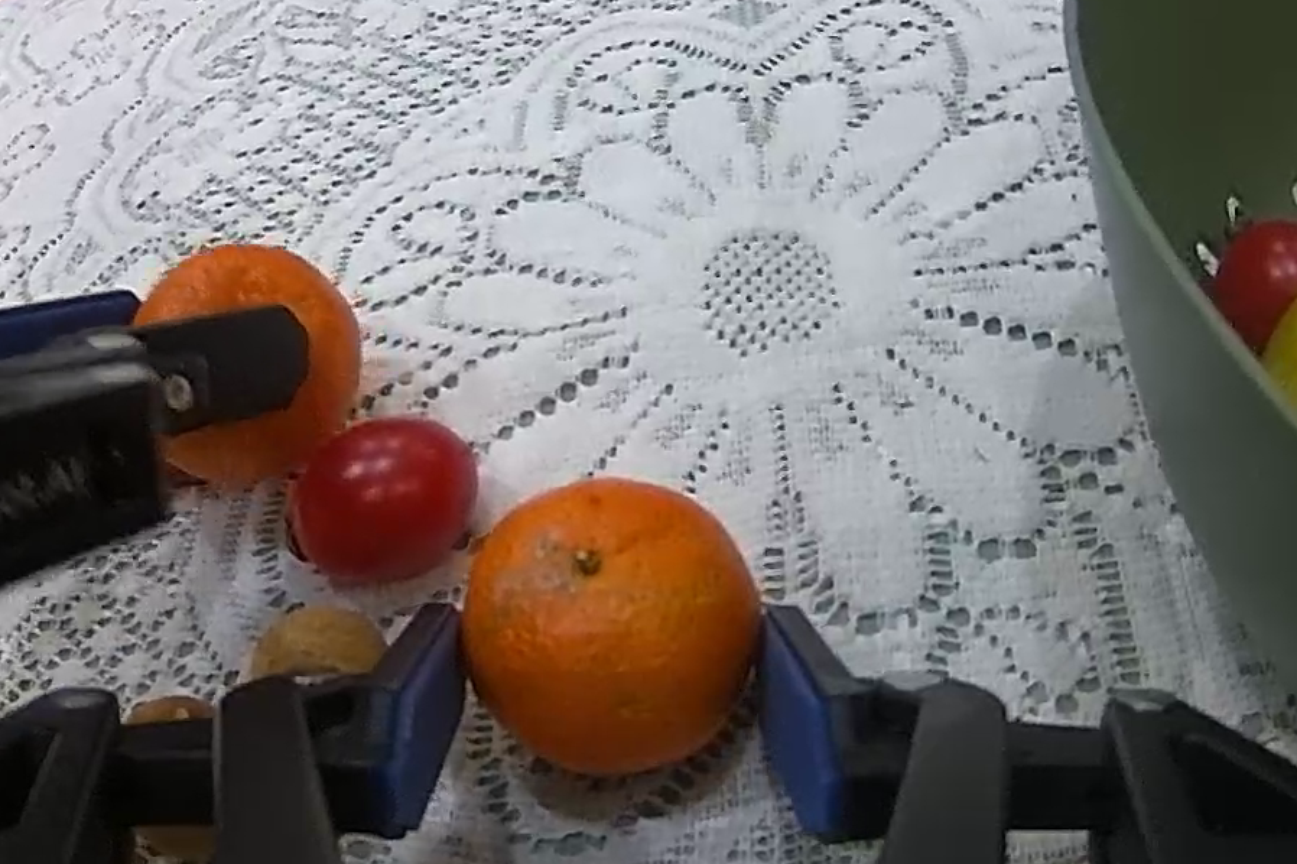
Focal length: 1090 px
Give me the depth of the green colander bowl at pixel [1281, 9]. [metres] 0.175 m.
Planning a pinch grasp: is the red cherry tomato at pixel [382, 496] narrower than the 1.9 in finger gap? Yes.
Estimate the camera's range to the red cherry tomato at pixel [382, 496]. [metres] 0.186 m.
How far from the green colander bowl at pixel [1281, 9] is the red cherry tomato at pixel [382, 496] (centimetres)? 19.5 cm.
